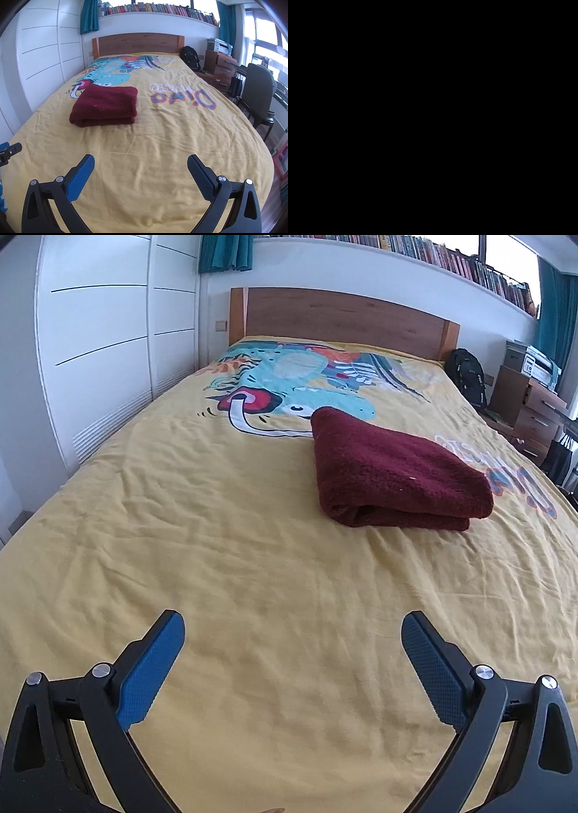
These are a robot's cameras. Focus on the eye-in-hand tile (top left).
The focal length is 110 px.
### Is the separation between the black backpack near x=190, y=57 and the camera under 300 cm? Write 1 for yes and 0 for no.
1

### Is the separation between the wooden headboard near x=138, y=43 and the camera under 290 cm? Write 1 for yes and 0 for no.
1

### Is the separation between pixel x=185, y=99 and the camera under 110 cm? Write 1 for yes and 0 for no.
1

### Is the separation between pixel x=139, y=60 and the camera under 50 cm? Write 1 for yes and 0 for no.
0

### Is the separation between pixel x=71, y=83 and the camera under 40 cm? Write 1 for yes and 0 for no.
0

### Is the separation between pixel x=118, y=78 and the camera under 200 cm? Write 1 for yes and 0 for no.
1

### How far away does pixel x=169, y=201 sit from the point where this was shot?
Looks like 18.8 cm.

